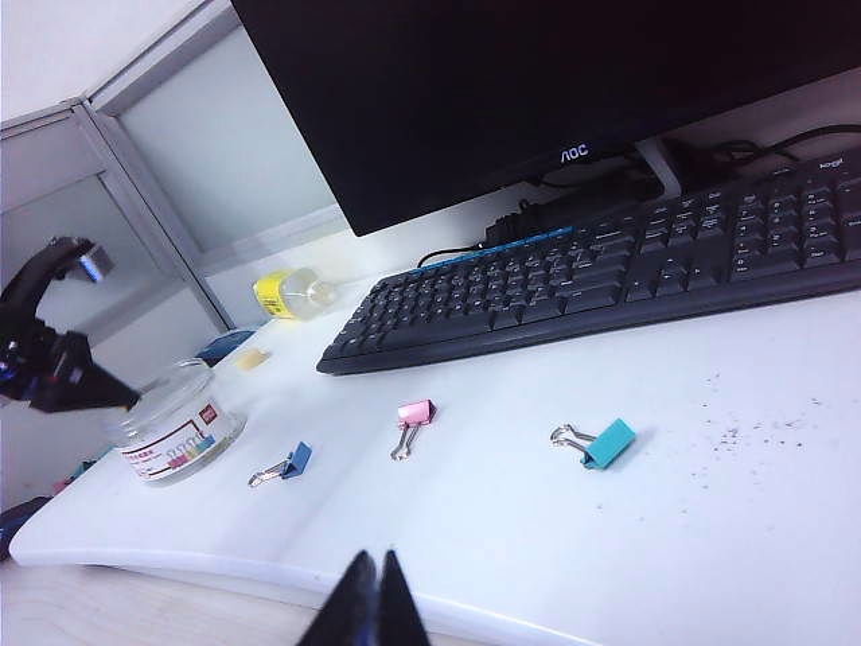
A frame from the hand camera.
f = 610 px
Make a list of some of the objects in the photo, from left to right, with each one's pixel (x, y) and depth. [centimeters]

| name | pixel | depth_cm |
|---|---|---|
| clear plastic jar | [178, 425] | 50.1 |
| blue binder clip | [295, 464] | 43.2 |
| clear plastic bottle | [299, 294] | 72.0 |
| black computer monitor | [408, 109] | 53.7 |
| pink binder clip | [412, 416] | 41.4 |
| teal binder clip | [618, 436] | 30.0 |
| black keyboard | [795, 232] | 36.5 |

